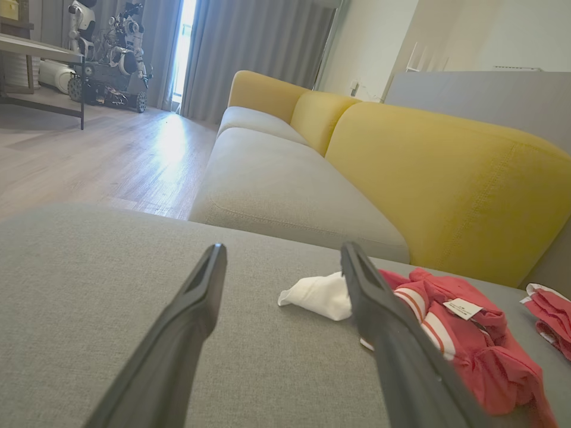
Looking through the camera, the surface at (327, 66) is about 3204 millimetres away.
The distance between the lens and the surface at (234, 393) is 218 millimetres.
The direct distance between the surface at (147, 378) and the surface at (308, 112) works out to 2340 millimetres.
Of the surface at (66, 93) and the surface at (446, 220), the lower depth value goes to the surface at (446, 220).
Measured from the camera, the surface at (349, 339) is 300 millimetres away.
